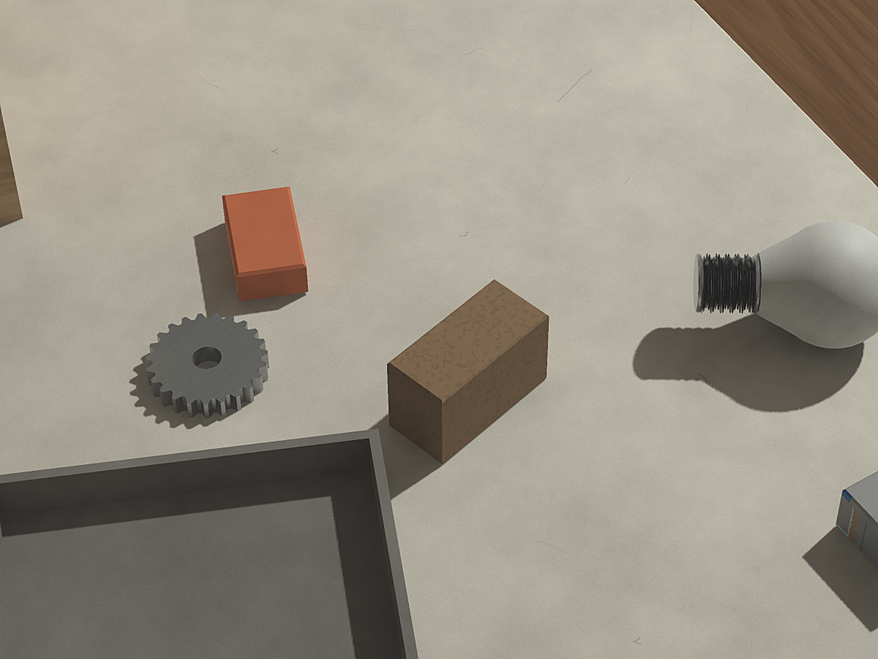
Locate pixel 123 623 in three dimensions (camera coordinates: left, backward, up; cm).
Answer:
(12.1, -87.3, -11.3)

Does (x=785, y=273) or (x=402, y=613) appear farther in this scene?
(x=785, y=273)

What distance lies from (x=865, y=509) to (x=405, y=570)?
180 mm

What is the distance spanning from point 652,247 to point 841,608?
0.667ft

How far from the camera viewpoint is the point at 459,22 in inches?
43.77

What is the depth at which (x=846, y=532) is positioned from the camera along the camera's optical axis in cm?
89.9

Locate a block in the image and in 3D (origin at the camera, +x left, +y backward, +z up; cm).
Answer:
(265, 244), at (7.5, -98.7, 3.7)

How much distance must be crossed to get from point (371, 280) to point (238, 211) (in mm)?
66

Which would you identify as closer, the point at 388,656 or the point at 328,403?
the point at 388,656

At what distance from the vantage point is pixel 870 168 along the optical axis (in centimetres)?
217.8

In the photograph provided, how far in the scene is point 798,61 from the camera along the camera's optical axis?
2.28 meters

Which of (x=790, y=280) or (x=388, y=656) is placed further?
(x=790, y=280)

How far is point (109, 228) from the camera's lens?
1019 millimetres

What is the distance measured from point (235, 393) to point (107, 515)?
7.6cm

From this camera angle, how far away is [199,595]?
0.88 metres

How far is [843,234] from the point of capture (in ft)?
3.08

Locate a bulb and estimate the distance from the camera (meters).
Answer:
(801, 284), 0.935 meters

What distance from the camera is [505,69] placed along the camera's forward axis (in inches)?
42.84

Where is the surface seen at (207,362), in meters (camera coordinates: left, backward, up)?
(0.098, -0.965, -0.014)
